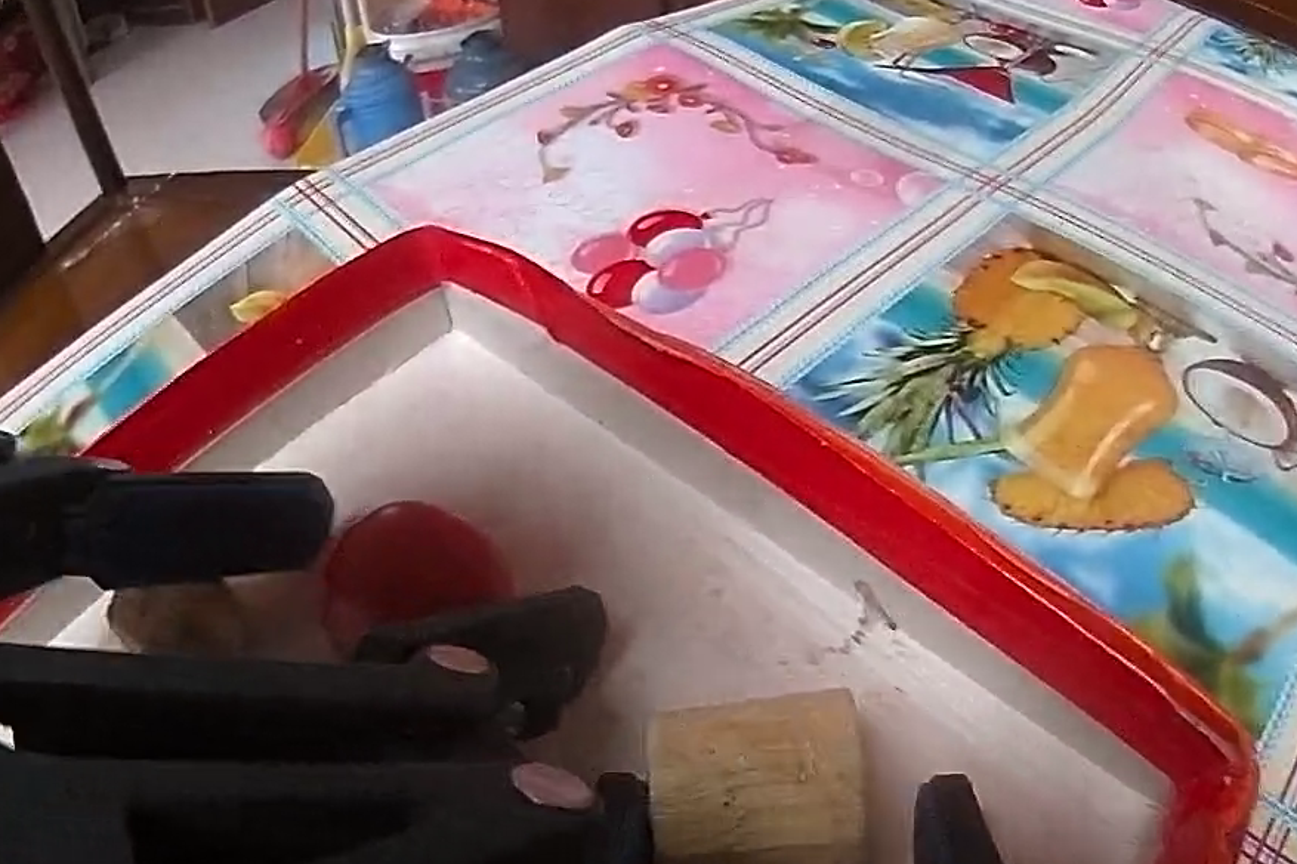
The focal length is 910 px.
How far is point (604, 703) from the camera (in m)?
0.15
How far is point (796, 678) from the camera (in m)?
0.15
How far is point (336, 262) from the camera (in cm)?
21.1
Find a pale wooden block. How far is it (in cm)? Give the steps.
Pixel: (754, 787)
Opposite edges: (653, 815), (863, 800)
Size in pixels = √((863 - 653)² + (815 - 800)²) = 211 px
Actual size ≈ 2.5 cm
Depth = focal length · actual size / size in pixels = 910 · 2.5 / 211 = 10.8 cm
